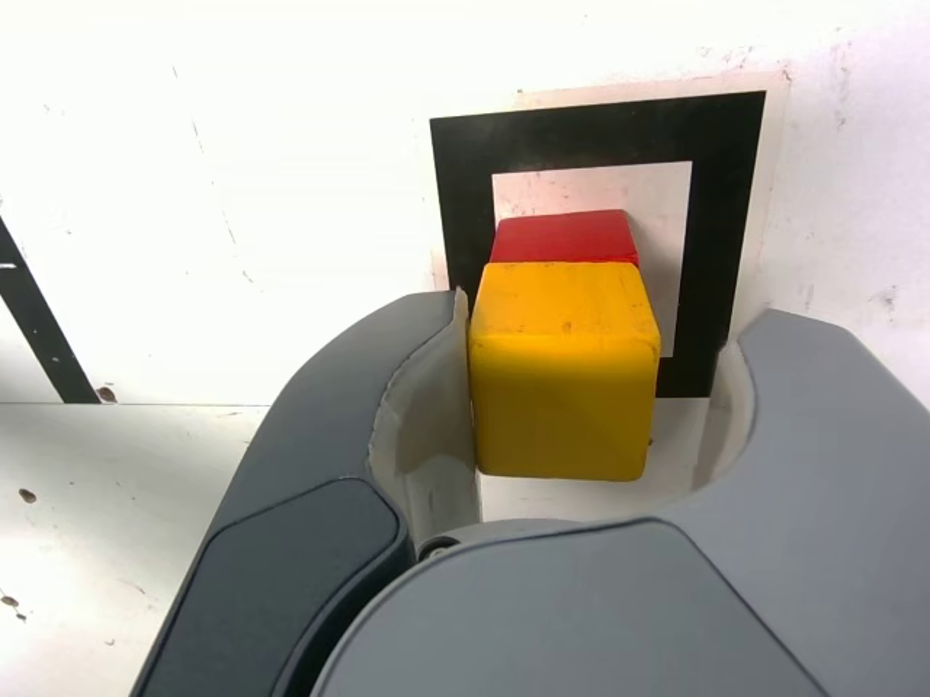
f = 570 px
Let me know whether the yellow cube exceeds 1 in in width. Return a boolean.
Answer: true
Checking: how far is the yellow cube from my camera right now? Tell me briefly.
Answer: The yellow cube sits about 4.6 in away.
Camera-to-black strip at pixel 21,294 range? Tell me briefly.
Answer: Roughly 9.1 in.
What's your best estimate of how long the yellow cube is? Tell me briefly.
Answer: Roughly 2.1 in.
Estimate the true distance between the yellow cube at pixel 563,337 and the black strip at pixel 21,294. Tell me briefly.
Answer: Around 9.2 in, point to point.
